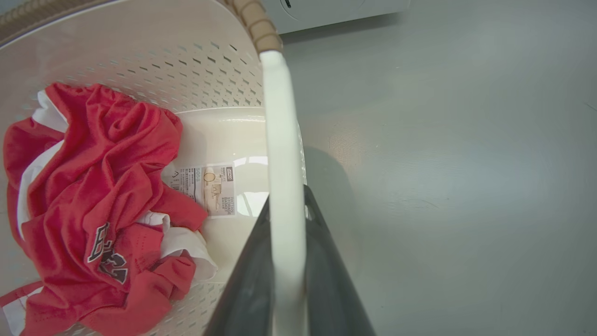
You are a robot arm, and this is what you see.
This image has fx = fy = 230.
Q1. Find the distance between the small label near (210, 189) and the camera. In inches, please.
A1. approx. 9.3 inches

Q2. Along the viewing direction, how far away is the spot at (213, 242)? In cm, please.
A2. approx. 23.1 centimeters

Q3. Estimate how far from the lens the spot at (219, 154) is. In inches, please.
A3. approx. 9.4 inches

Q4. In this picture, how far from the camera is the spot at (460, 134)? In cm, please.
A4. approx. 23.4 centimeters

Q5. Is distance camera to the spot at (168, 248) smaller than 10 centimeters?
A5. no

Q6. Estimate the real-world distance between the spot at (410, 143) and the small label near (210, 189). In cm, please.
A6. approx. 21.4 centimeters

